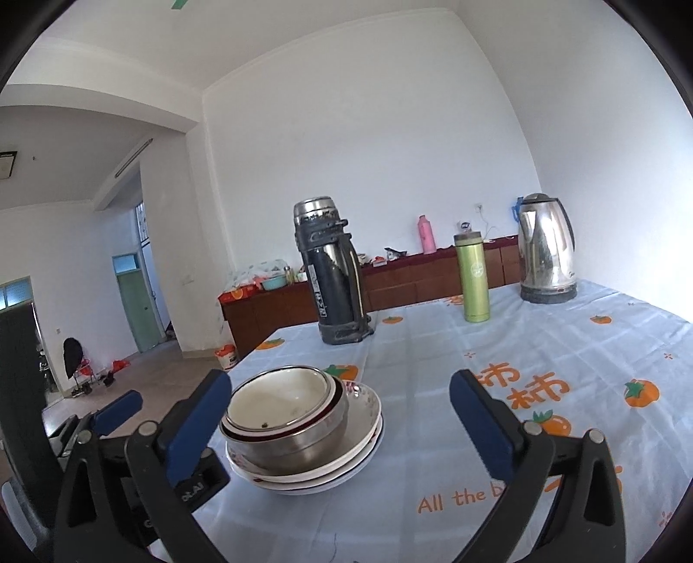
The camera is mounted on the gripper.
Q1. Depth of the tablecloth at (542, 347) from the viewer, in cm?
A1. 32.3

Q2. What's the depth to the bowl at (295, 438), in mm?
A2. 179

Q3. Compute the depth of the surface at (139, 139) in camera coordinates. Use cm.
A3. 300.1

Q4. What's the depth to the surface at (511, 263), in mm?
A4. 1914

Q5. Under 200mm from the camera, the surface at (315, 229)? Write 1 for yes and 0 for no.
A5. 0

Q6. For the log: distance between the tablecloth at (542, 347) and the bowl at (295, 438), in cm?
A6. 38.2

